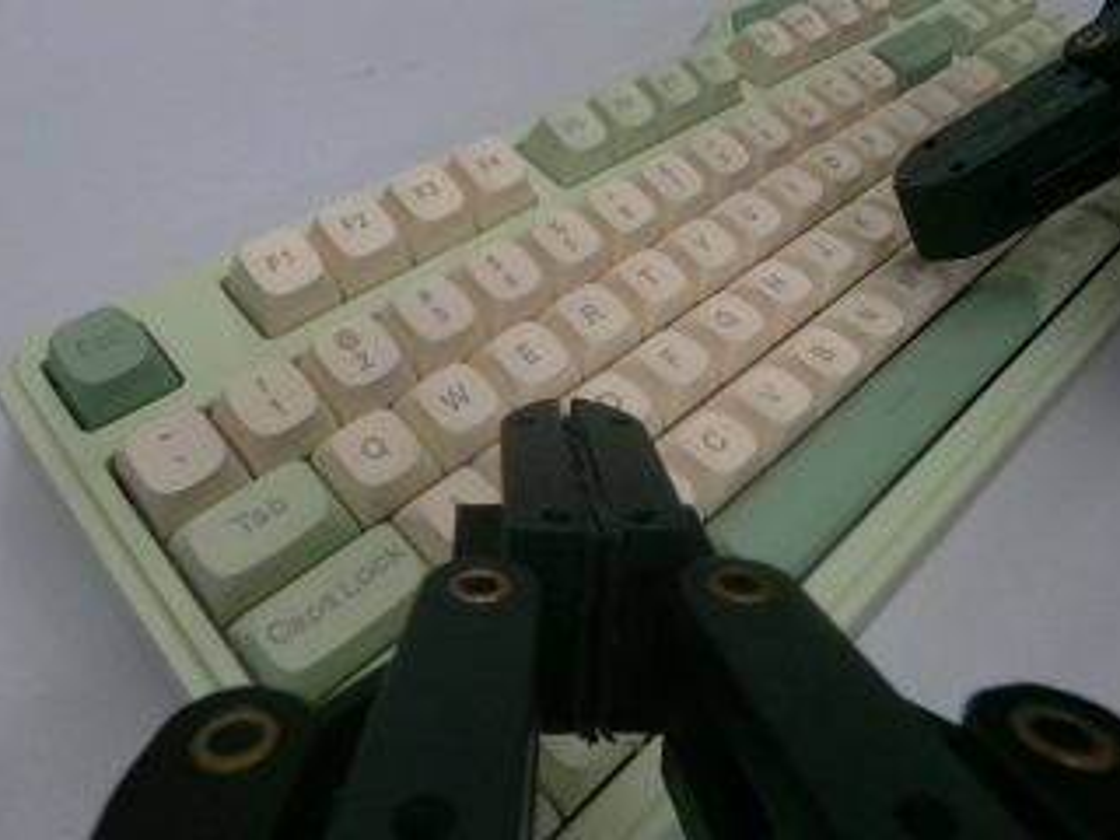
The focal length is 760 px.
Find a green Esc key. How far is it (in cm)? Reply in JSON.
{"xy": [113, 376], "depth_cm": 13.5}
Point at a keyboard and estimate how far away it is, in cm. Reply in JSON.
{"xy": [649, 257], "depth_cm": 17.4}
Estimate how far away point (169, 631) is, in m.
0.12
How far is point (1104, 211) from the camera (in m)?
0.20
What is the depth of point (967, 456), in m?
0.16
